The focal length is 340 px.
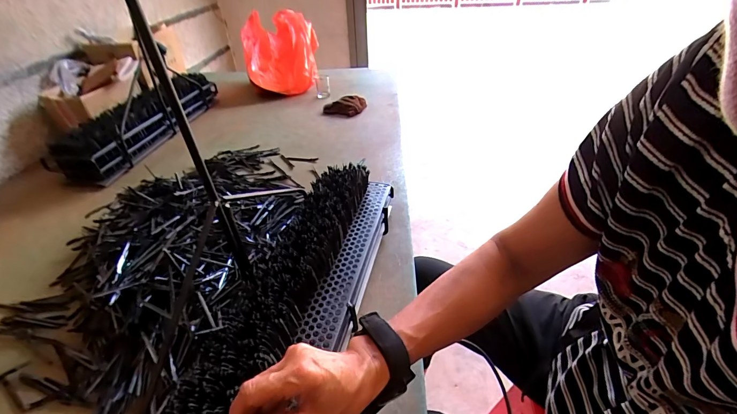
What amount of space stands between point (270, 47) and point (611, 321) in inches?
47.44

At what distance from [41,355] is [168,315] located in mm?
192

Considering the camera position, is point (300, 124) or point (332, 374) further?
point (300, 124)

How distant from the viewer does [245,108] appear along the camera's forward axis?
3.642 feet

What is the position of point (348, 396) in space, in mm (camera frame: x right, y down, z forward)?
(-16, 154, 273)

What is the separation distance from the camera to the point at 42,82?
928mm

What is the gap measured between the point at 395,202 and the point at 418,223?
2.616 ft

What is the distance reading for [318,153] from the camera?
89.0cm

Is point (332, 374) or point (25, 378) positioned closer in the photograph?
point (332, 374)

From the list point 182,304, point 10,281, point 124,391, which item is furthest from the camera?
point 10,281

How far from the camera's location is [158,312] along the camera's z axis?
485 millimetres

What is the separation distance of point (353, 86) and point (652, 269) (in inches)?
45.66

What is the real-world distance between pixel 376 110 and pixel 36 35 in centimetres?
96.0

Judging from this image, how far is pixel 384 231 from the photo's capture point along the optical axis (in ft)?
2.11

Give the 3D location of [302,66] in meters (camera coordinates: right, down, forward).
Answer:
(-0.228, -0.490, 1.170)

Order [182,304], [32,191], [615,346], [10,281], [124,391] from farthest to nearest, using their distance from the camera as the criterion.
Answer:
[32,191], [10,281], [182,304], [124,391], [615,346]

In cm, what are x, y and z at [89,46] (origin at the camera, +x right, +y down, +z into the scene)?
(-83.6, -48.2, 100.9)

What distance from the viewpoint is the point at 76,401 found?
434mm

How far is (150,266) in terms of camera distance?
523 millimetres

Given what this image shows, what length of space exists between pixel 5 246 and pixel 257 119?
0.64 m

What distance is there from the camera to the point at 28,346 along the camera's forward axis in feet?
1.62

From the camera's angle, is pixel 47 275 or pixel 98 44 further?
pixel 98 44

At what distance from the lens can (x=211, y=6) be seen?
4.854 feet
